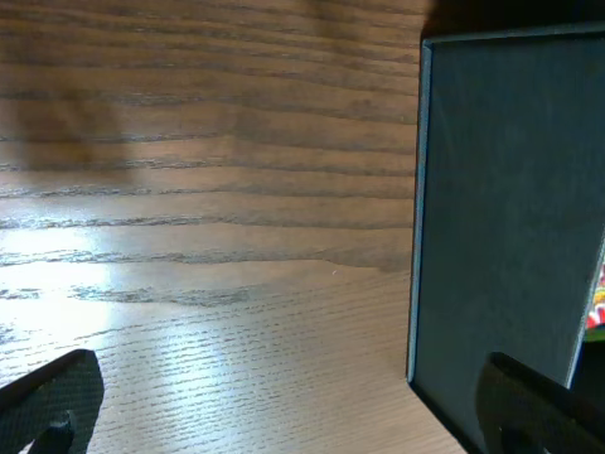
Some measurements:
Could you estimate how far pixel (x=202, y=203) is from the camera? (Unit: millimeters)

151

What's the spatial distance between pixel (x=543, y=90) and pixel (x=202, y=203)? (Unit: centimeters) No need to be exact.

12

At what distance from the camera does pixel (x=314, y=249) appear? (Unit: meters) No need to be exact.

0.18

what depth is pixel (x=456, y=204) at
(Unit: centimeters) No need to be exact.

17

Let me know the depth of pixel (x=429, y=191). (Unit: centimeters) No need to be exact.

18

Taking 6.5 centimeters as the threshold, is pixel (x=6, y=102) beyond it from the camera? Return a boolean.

True

